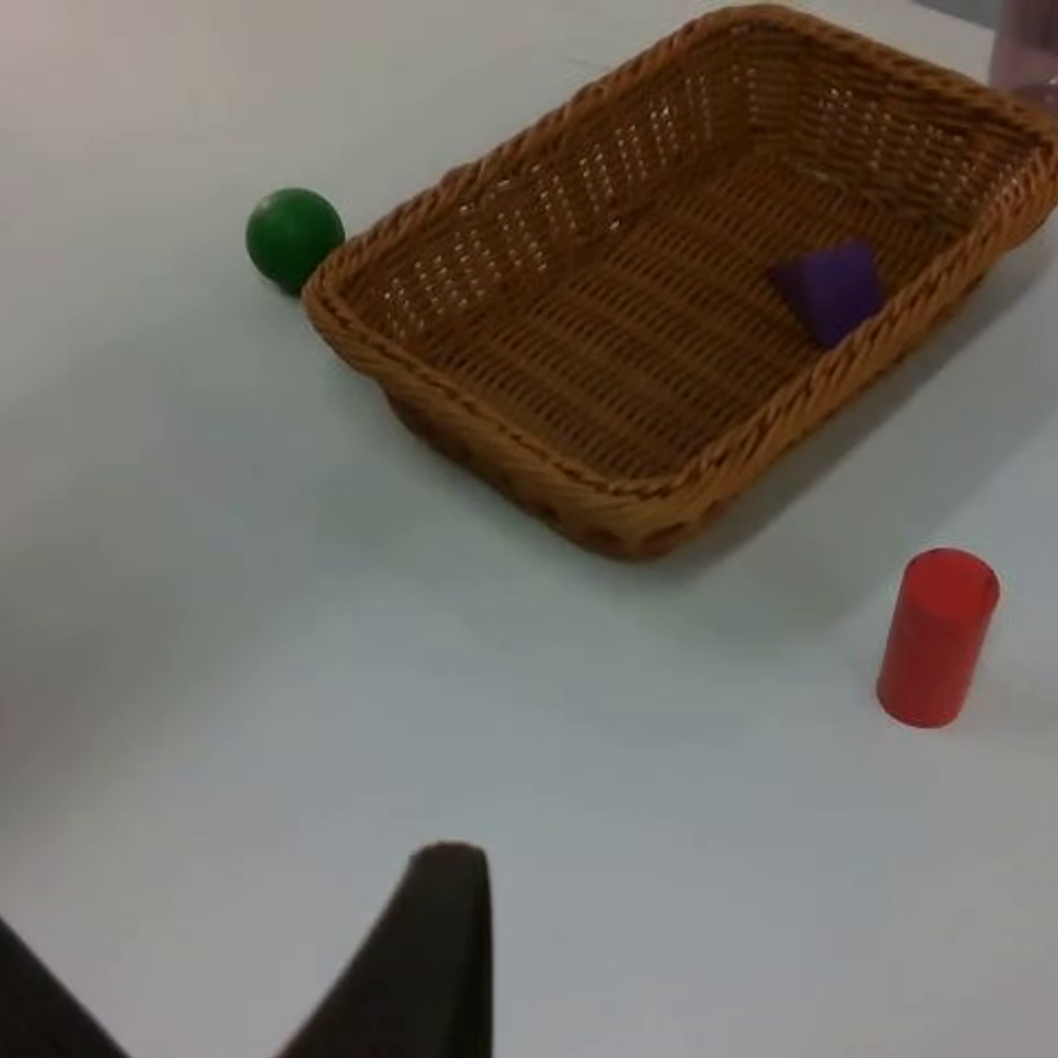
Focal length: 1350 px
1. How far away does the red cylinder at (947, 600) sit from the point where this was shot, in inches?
About 16.2 in from the camera.
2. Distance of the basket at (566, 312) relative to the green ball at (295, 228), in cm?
They're about 12.7 cm apart.
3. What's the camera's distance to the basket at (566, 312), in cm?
59.6 cm.
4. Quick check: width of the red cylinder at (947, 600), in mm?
I'd put it at 26 mm.
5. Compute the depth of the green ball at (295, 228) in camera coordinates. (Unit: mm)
Looks like 605 mm.
